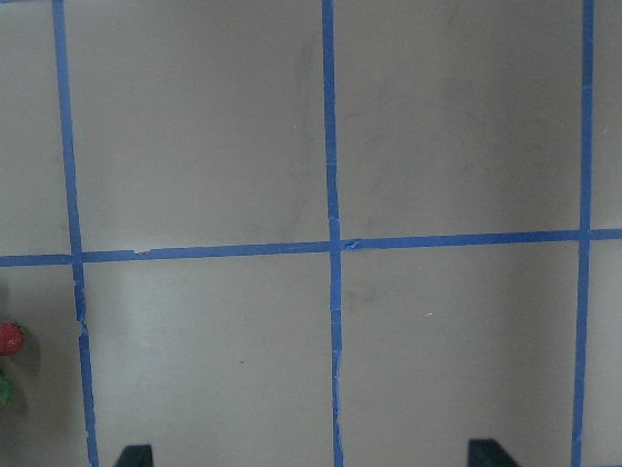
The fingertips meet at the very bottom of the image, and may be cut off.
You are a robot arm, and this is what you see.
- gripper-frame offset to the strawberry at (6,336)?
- left: 25.2 centimetres / down: 3.4 centimetres / forward: 29.9 centimetres
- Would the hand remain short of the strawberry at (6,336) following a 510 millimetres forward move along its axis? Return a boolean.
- false
